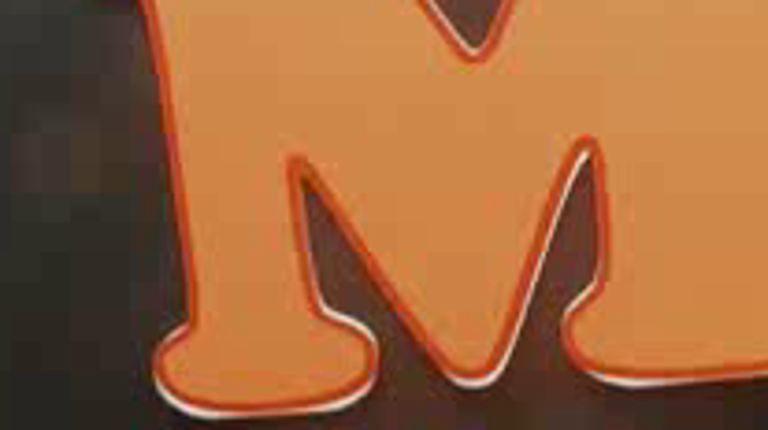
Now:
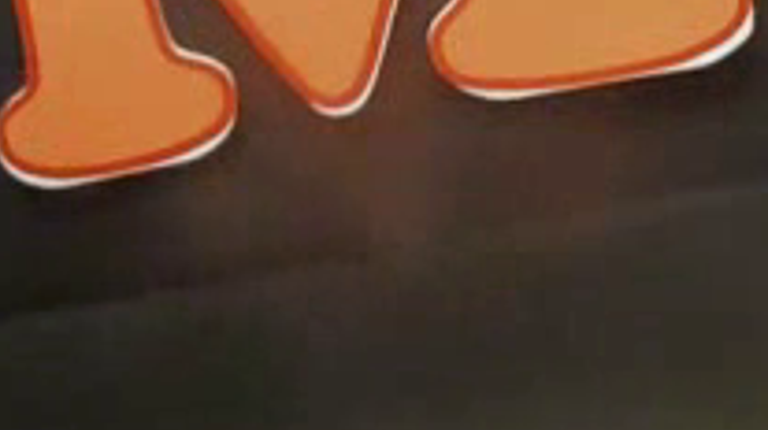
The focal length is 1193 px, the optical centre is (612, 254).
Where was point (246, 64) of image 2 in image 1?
[389, 330]
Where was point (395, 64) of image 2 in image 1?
[528, 345]
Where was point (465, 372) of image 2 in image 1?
out of view
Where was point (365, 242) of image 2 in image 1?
out of view
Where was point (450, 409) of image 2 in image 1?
out of view
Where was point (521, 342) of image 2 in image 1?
out of view
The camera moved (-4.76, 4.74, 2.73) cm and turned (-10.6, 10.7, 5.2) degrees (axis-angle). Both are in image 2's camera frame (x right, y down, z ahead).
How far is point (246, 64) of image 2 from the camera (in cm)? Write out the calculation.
In image 1: (389, 330)
Lens distortion: too large to triangulate
Depth by eye: about 51.1 cm
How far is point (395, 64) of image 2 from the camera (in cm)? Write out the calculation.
In image 1: (528, 345)
Lens distortion: too large to triangulate
Depth by eye: about 52.8 cm
